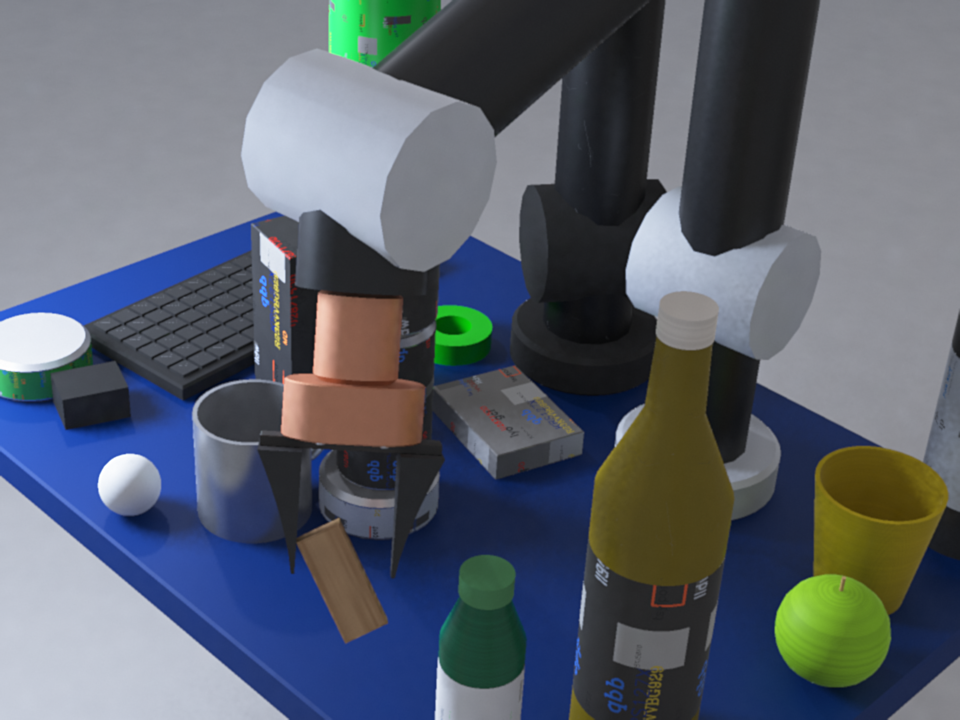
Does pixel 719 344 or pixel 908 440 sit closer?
pixel 719 344

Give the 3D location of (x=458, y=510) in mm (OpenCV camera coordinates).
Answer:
(-15, 108, 1151)

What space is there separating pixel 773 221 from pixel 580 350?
262 mm

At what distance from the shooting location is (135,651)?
188.6 centimetres

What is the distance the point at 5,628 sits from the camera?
1909 millimetres

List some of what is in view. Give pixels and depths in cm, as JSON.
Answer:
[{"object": "mug", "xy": [238, 466], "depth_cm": 107.4}, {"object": "block", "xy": [90, 395], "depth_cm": 120.6}]

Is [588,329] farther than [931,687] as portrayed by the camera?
No

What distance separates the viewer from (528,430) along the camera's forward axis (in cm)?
120.3

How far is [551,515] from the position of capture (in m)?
1.152

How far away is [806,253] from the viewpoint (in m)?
1.082

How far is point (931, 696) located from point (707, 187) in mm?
1056

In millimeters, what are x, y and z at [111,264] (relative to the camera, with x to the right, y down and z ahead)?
(-614, -159, 2672)

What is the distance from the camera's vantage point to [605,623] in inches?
34.89

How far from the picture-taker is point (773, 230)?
1063 millimetres

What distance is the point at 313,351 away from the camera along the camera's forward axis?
1.181 meters

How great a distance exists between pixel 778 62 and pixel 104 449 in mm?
564

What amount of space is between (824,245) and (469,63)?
6.937ft

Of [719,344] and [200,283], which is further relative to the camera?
[200,283]
